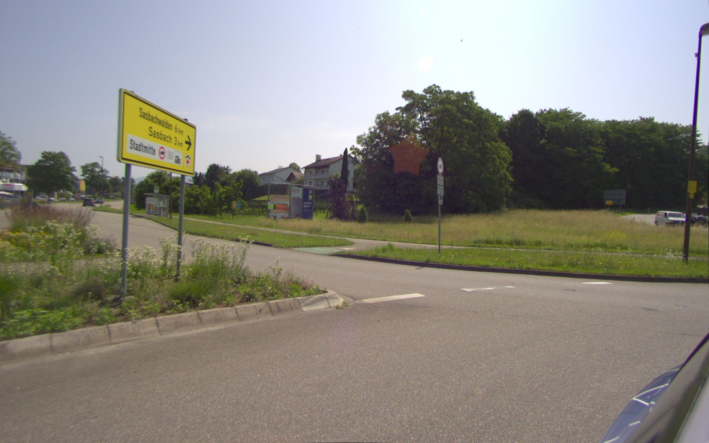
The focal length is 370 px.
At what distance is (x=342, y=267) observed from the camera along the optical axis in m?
9.97

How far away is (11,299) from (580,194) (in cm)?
9154

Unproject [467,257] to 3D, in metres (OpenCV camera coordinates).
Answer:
(4.21, 1.38, 13.11)

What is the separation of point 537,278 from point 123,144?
928cm

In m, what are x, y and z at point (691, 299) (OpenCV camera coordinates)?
(6.77, 1.56, 7.27)

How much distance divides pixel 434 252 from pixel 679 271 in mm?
7160

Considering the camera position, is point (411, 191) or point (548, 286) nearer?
point (548, 286)

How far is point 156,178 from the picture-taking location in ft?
225

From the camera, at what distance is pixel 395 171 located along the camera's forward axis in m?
60.2

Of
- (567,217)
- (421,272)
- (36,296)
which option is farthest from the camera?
(567,217)

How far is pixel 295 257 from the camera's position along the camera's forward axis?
39.3ft

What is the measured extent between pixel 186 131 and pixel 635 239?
90.7ft

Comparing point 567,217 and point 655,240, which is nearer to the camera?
point 655,240

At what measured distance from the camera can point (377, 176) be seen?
55960 millimetres

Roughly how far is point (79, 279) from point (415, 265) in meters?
8.16

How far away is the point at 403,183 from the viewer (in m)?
53.9

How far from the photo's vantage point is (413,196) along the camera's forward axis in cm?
5459

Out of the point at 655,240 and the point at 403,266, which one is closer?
the point at 403,266

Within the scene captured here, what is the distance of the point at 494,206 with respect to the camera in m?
59.8

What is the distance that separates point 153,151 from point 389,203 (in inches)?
1987

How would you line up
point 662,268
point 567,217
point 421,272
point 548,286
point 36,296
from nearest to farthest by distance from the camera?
point 36,296 → point 548,286 → point 421,272 → point 662,268 → point 567,217

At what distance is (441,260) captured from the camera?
11.3 m

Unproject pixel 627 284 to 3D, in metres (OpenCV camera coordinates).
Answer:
(6.75, 1.56, 8.92)
